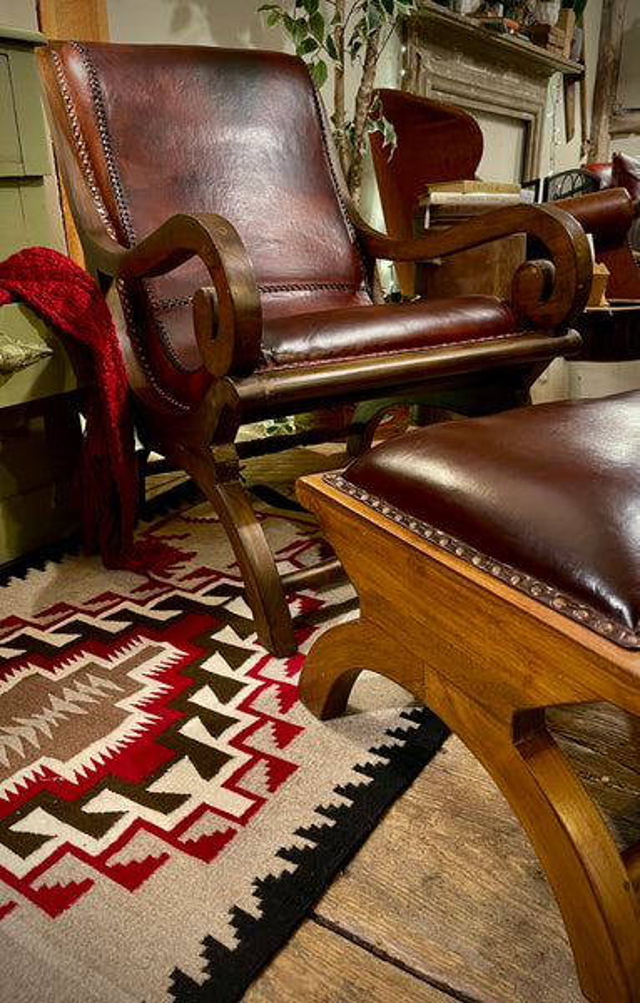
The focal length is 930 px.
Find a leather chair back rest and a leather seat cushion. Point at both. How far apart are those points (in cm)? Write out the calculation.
Leather chair back rest: pixel (211, 169), depth ≈ 197.9 cm
Leather seat cushion: pixel (383, 330), depth ≈ 166.0 cm
Offset across the image ≈ 52.7 cm
Depth offset = 197.9 - 166.0 = 31.9 cm
Distance = √(offset across the image² + depth offset²) = √(52.7² + 31.9²) = 61.6 cm
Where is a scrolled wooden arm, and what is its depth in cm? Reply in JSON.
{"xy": [532, 278], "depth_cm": 181.3}
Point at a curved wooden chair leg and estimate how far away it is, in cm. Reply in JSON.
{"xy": [234, 524], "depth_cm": 157.3}
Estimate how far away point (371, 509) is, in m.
1.194
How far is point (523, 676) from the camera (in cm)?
103.9
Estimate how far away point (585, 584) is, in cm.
98.9
